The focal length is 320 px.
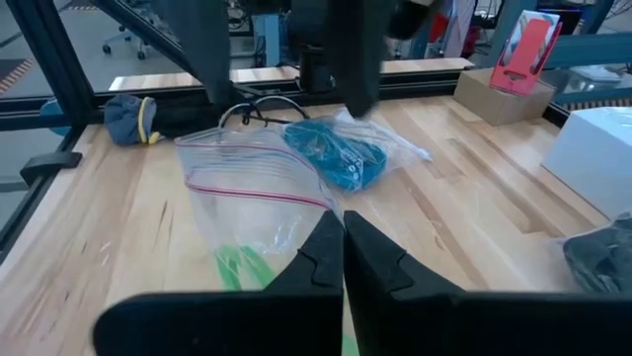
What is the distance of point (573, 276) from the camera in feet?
0.895

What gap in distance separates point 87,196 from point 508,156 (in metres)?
0.527

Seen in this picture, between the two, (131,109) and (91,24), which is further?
(91,24)

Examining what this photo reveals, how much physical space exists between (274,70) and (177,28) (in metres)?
0.564

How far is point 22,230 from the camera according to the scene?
311 mm

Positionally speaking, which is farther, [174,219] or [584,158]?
[584,158]

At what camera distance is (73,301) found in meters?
0.257

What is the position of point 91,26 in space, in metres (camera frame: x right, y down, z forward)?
(-1.831, -1.228, 2.608)

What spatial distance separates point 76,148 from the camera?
16.56 inches

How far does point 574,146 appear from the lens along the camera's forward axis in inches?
15.04

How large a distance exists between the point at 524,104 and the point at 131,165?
1.879 ft

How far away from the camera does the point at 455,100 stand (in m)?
0.574

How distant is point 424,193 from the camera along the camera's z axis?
37.5 centimetres

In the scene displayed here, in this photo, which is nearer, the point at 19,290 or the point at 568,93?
the point at 19,290

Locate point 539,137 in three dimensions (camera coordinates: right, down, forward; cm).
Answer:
(34.1, -5.9, 48.6)

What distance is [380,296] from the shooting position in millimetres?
66

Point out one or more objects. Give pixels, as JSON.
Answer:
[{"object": "clear plastic bag", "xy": [252, 202]}]
